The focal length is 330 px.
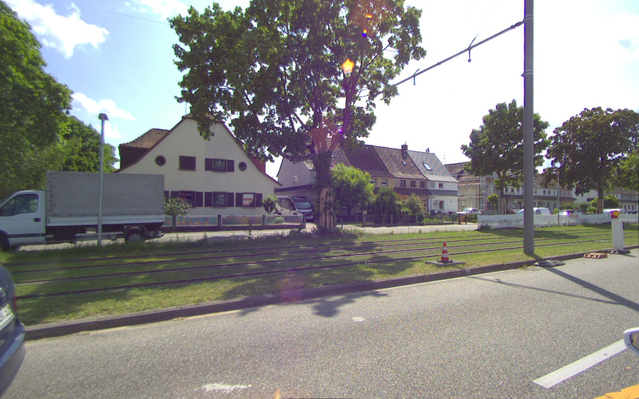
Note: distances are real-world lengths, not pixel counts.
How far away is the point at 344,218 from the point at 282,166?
13230mm

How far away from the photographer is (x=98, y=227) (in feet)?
41.2

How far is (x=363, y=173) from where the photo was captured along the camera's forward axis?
35685 millimetres

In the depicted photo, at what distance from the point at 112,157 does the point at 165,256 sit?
41082mm

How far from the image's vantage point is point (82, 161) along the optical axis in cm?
3551

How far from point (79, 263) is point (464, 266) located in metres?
9.88

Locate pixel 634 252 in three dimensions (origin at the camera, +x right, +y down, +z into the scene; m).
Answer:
(10.71, 1.66, 11.24)

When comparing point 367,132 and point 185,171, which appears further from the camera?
point 185,171

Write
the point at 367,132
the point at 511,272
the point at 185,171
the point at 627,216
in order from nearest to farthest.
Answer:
the point at 511,272
the point at 367,132
the point at 185,171
the point at 627,216

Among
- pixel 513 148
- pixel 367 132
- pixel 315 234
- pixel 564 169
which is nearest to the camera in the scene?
pixel 315 234

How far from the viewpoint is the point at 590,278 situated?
7.13 meters

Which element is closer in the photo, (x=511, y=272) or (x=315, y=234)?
(x=511, y=272)

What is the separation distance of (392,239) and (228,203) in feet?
57.2

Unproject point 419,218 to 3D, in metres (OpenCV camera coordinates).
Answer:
(9.72, 1.64, 32.59)

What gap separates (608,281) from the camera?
6.75m

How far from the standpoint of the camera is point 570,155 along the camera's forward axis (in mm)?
33951

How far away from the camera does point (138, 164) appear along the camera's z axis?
2509 centimetres

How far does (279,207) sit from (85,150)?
2306 cm

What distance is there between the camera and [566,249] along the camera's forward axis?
1122cm

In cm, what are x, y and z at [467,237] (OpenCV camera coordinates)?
(714, 169, 1603)

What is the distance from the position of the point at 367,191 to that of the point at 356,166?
10.8ft

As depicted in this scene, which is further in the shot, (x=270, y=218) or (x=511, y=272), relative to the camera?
(x=270, y=218)

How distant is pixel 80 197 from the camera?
1205cm
